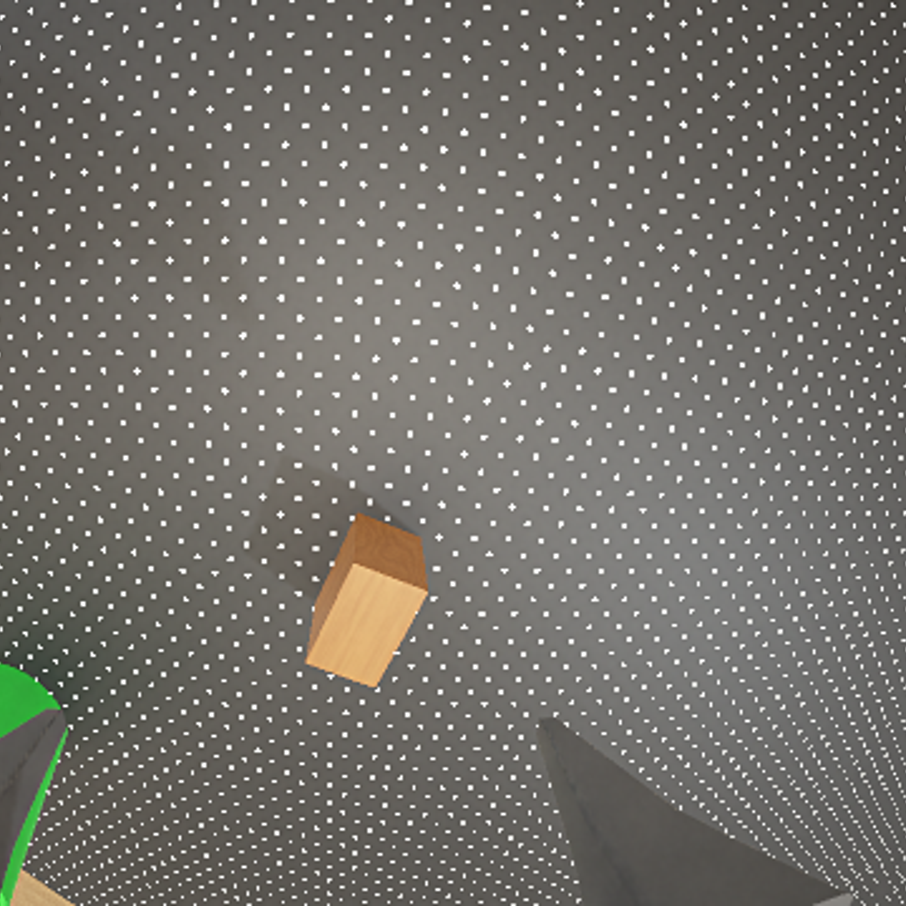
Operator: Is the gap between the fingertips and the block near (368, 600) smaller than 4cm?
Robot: no
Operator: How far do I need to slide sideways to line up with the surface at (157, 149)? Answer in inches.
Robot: left by 2.2in
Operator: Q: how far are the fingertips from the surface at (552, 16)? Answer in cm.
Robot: 23.4cm
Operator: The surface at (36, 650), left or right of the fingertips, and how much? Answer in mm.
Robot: left by 134mm
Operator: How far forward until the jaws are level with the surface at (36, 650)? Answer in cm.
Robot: 13.2cm
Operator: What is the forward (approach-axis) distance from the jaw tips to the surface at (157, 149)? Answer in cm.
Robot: 12.6cm
